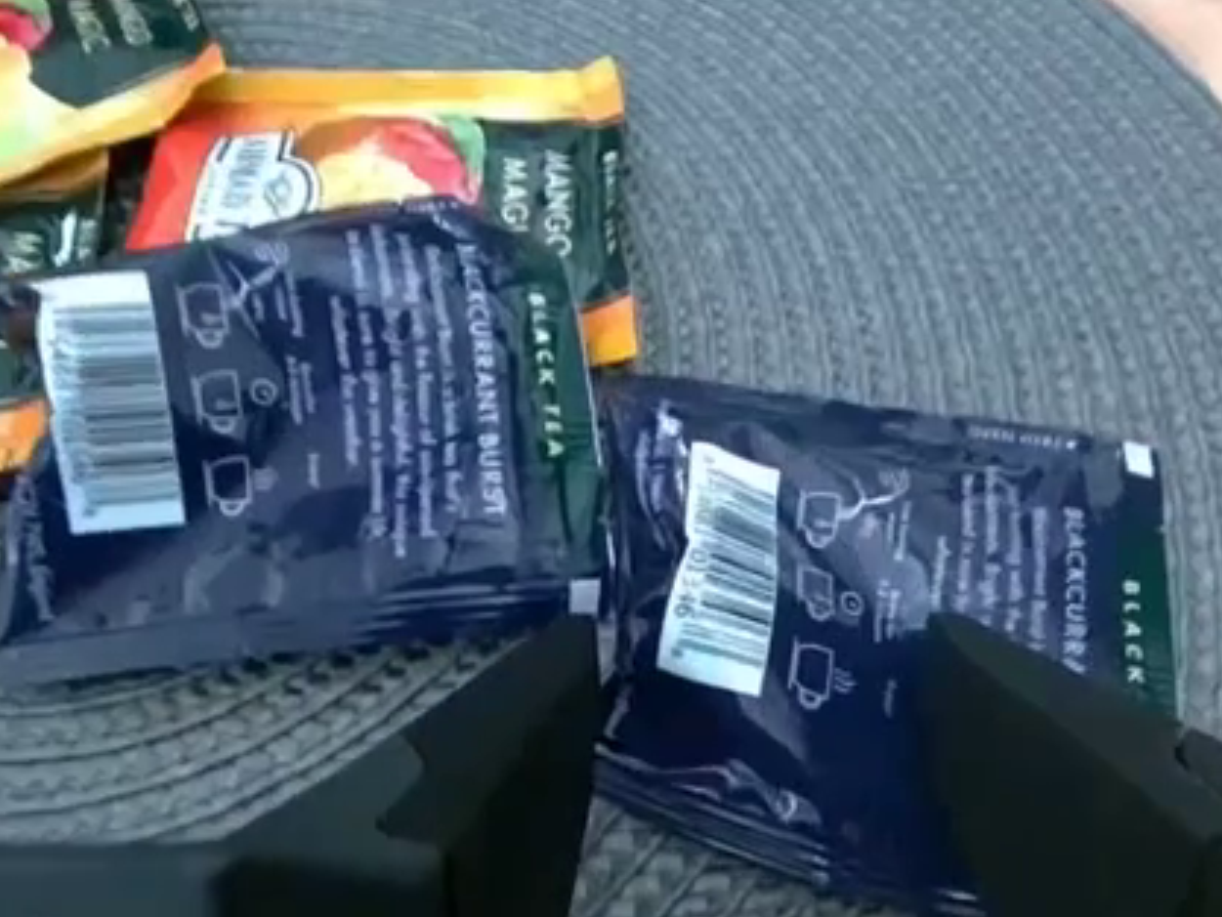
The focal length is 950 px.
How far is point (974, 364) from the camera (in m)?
0.138
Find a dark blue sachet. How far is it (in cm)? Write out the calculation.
Position in the image: (874, 622)
Edge pixels: (839, 893), (905, 411)
Apparent size = sqrt((905 - 839)**2 + (893 - 411)**2) = 486 px
Real size ~ 6.1 cm
Distance = focal length * real size / apparent size = 950 * 6.1 / 486 = 11.9 cm
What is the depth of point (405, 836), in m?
0.060
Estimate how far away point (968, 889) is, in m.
0.100
